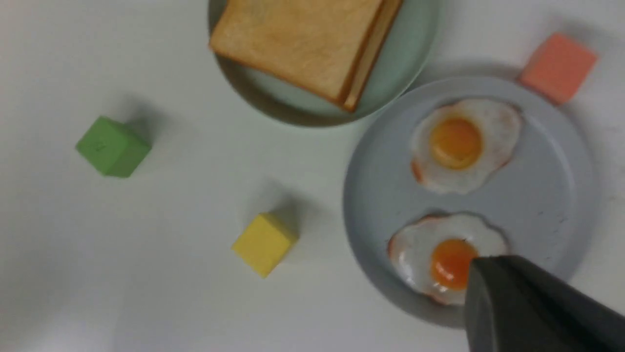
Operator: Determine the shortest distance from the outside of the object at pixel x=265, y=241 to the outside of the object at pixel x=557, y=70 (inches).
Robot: 8
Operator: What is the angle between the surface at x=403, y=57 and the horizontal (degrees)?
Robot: 15
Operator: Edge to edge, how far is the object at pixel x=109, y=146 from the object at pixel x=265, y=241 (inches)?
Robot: 4
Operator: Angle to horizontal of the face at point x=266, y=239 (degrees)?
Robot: 1
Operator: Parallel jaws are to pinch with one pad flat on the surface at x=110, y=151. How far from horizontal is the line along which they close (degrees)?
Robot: 87
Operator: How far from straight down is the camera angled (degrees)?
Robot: 8
